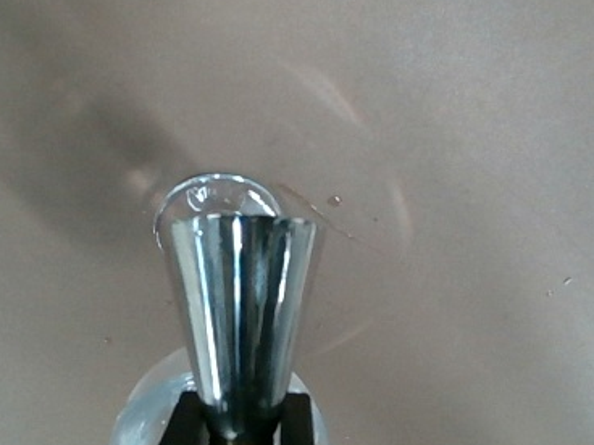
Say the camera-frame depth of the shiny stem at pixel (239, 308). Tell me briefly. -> That's 0.142 m.
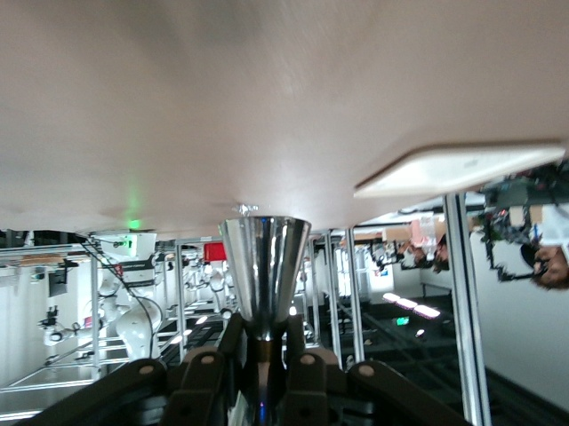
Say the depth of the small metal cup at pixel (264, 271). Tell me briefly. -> That's 0.142 m.
